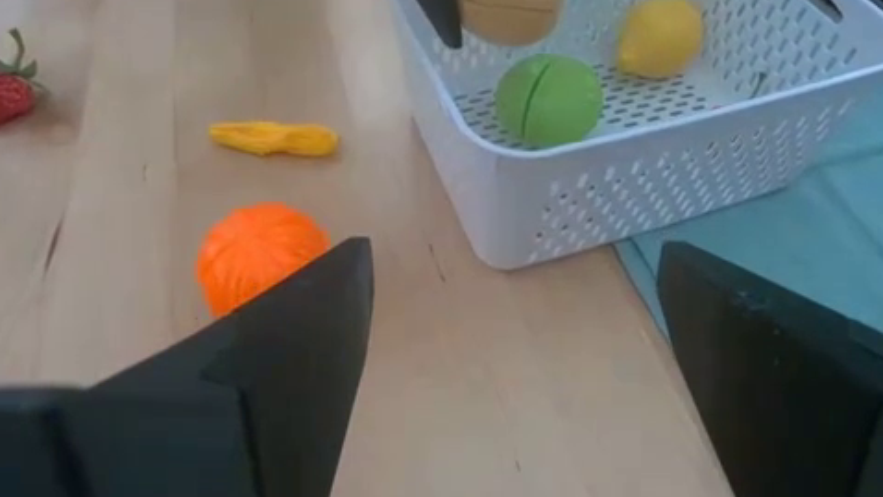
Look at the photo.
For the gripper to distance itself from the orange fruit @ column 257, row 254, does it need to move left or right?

right

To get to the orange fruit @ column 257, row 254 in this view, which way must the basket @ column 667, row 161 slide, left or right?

left

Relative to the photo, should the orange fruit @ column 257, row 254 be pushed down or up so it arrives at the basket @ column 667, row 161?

up

